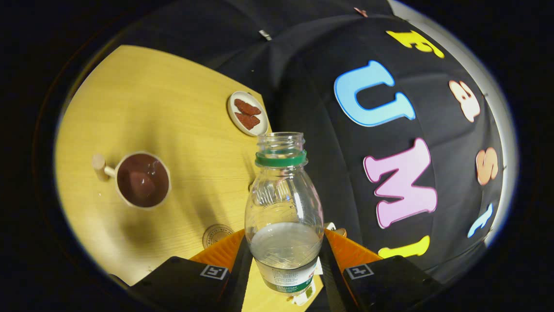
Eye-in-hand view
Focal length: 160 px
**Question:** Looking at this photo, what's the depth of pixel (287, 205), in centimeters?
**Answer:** 9.2 centimeters

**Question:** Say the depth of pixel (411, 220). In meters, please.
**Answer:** 0.427 meters

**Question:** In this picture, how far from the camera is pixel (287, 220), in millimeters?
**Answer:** 91 millimeters

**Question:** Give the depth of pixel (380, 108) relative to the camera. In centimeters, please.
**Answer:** 50.3 centimeters

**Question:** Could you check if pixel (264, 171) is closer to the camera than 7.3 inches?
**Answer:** yes

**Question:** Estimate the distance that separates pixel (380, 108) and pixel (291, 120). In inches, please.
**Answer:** 15.1 inches

